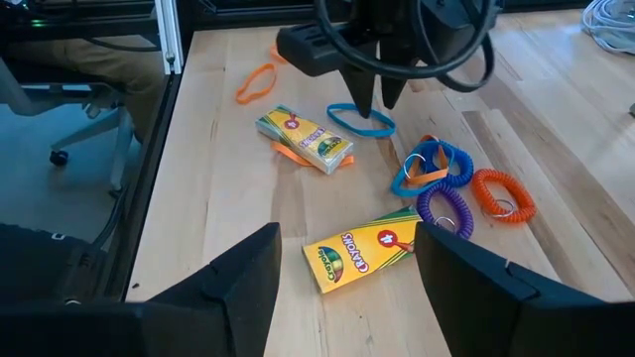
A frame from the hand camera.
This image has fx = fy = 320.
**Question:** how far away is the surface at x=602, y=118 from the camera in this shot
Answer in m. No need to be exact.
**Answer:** 0.35 metres.

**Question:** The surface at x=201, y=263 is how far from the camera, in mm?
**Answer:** 244 millimetres.

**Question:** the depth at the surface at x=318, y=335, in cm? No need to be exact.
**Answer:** 21 centimetres.

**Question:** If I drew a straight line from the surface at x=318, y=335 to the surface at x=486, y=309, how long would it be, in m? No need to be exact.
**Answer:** 0.17 metres.

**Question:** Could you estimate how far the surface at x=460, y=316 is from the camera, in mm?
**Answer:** 78 millimetres.

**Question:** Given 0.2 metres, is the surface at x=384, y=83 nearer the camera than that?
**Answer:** No.

